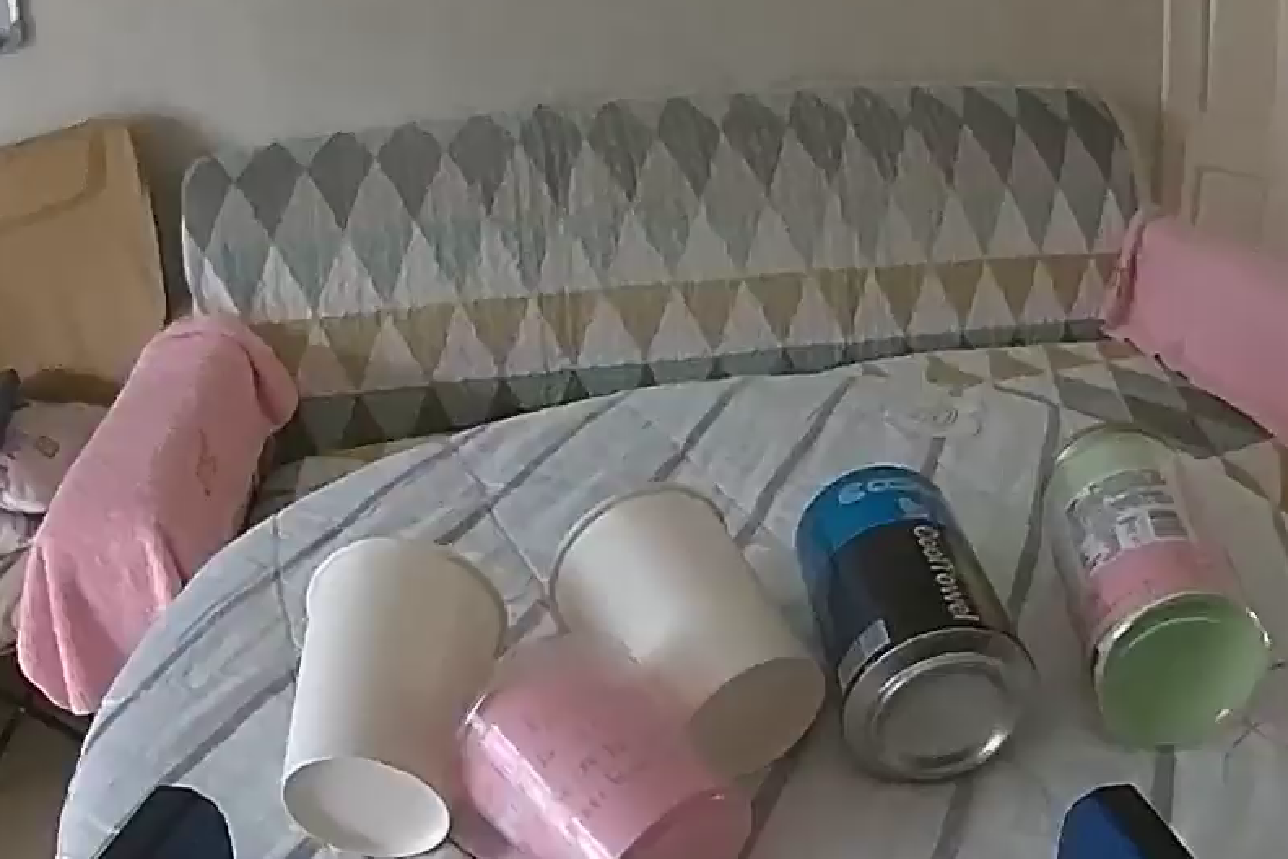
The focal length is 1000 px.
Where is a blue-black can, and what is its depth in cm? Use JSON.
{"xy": [914, 632], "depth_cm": 28.9}
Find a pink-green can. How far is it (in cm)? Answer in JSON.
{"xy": [1150, 591], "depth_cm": 29.0}
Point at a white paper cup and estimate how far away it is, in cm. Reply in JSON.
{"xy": [389, 697], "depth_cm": 28.3}
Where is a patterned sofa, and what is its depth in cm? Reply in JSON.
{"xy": [662, 249], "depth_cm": 141.7}
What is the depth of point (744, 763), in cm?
31.4
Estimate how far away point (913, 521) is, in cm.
33.9
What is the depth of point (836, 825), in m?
0.30
